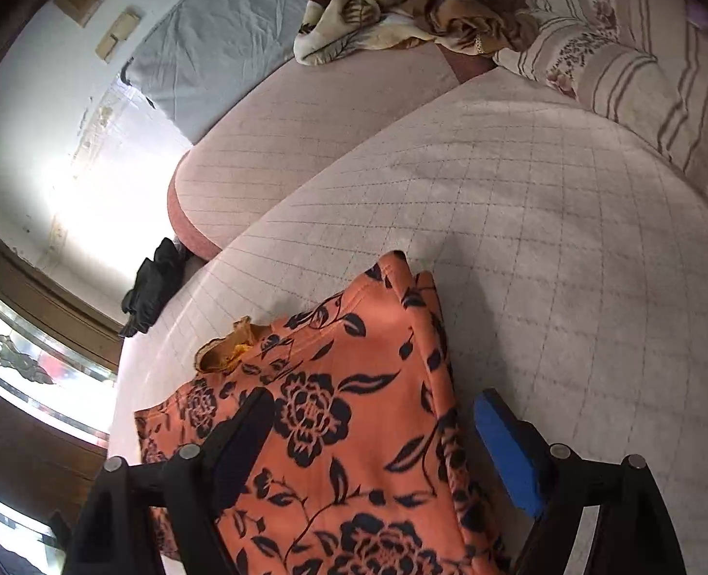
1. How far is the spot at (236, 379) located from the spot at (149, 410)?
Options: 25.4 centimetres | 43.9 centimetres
25.4 centimetres
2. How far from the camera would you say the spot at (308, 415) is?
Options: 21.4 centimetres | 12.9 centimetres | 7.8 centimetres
21.4 centimetres
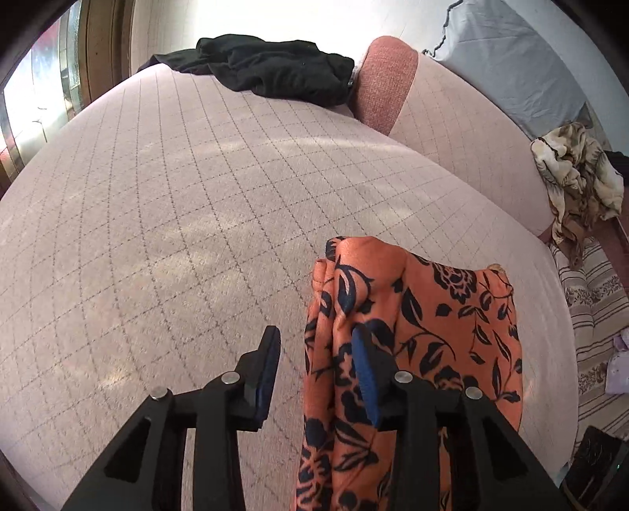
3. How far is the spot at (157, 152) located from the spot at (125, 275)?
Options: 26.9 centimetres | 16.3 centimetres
16.3 centimetres
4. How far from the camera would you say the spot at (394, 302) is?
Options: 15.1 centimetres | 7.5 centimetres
15.1 centimetres
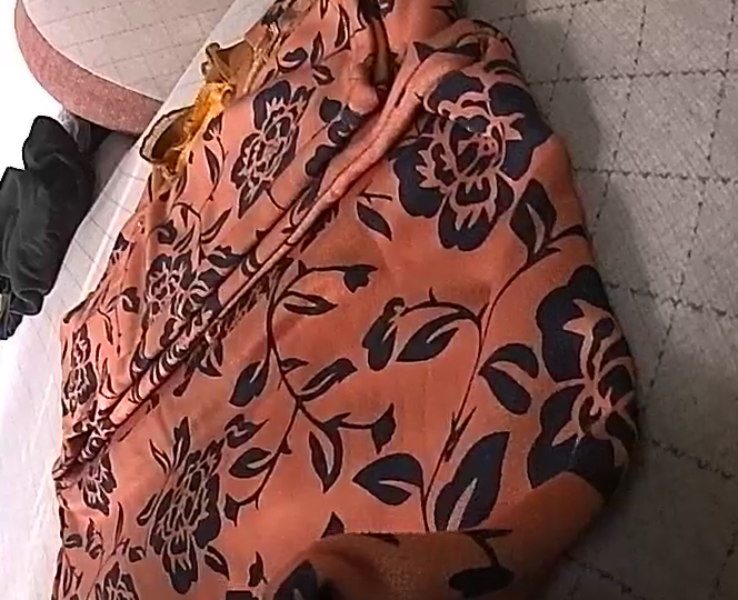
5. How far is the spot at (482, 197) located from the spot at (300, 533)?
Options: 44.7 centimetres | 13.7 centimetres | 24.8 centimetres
13.7 centimetres
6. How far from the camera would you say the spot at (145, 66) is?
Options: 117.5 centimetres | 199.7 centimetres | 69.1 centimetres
69.1 centimetres
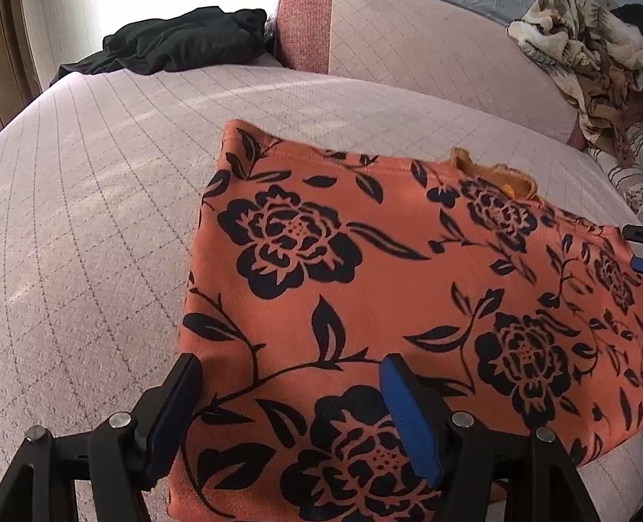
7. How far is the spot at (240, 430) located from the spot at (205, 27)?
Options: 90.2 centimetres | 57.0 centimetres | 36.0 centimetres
57.0 centimetres
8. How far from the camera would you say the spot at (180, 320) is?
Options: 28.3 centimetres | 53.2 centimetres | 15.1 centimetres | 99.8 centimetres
15.1 centimetres
